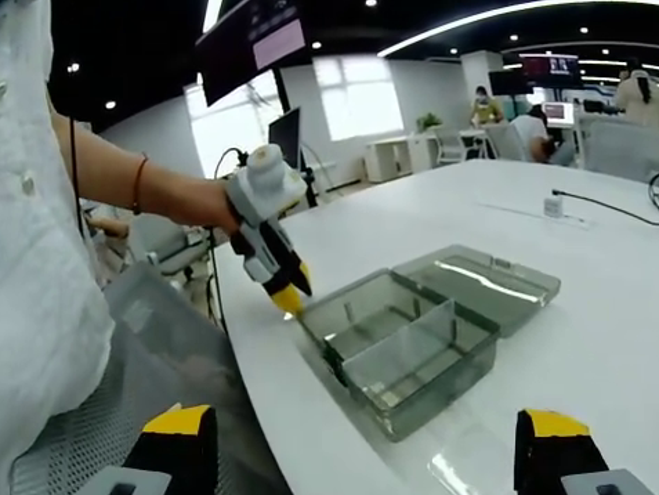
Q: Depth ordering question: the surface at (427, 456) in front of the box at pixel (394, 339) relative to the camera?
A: Yes
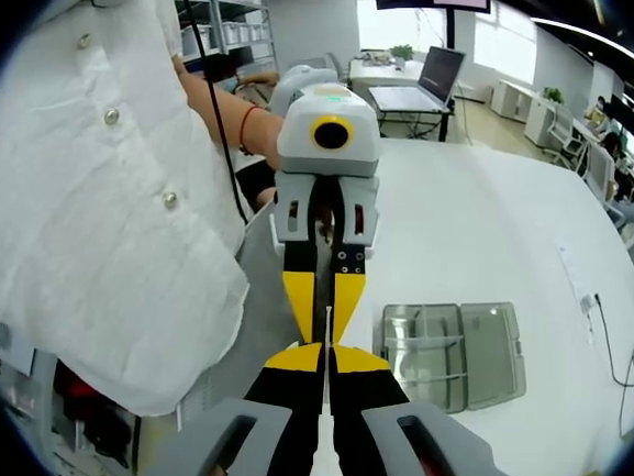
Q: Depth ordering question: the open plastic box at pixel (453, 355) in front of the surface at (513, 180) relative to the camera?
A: Yes
